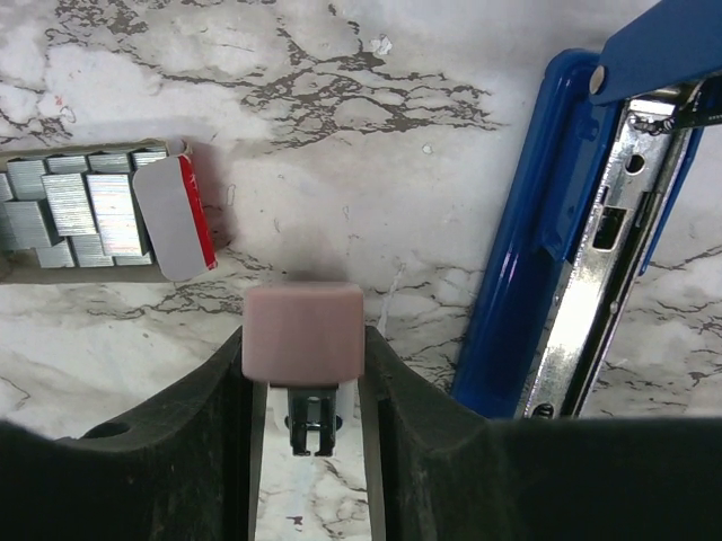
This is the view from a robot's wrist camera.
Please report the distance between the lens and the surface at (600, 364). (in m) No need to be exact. The surface at (600, 364) sits about 0.13 m away.
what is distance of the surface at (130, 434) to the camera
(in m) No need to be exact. Around 0.07 m.
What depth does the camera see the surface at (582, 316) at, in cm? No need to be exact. The camera is 13 cm from the surface at (582, 316).
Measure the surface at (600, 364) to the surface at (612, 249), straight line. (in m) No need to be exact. Roughly 0.03 m.
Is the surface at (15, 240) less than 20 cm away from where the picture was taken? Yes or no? yes
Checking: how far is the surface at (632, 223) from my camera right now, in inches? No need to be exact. The depth is 5 in.
